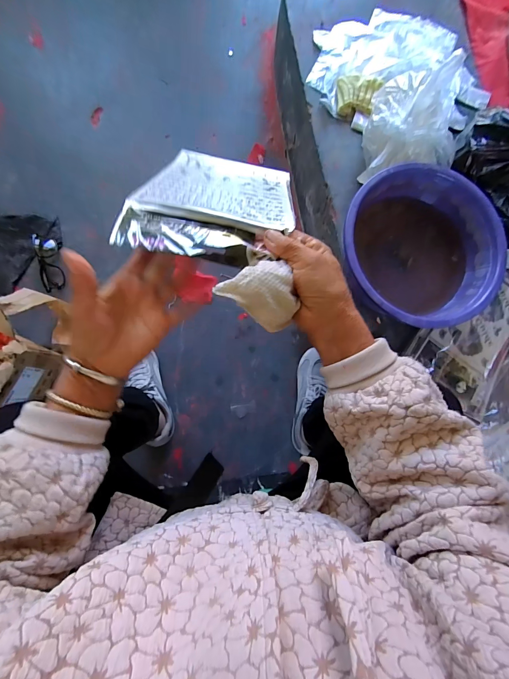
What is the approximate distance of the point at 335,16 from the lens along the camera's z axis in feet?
2.294

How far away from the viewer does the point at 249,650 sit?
0.143 m

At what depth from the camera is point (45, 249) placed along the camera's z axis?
745 mm

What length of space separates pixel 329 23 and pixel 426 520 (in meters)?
0.967

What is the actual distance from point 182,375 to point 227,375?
0.350 feet

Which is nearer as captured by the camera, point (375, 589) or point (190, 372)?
point (375, 589)

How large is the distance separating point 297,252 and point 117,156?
76.3 cm

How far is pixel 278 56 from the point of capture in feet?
2.638

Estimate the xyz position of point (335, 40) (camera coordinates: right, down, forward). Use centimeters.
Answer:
(17.9, -66.2, 68.3)

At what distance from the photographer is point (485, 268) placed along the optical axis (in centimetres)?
55.6

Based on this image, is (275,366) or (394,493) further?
(275,366)

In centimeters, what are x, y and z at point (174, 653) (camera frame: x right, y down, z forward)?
(-4.2, 16.4, 16.2)

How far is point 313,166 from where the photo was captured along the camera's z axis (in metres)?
0.686

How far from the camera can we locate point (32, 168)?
77.7 centimetres

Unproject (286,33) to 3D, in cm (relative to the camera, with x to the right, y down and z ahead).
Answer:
(7.3, -70.2, 71.0)

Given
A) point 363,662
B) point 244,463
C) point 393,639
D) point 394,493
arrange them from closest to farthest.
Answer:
point 363,662 → point 393,639 → point 394,493 → point 244,463

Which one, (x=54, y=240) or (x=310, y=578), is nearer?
(x=310, y=578)

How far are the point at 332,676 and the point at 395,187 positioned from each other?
66.5 cm

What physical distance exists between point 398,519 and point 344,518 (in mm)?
89

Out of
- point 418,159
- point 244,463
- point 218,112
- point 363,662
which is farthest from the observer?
point 218,112

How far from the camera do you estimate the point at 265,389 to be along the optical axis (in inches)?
29.68

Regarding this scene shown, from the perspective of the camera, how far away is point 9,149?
2.574 ft

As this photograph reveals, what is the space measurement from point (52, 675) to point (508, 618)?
239 mm
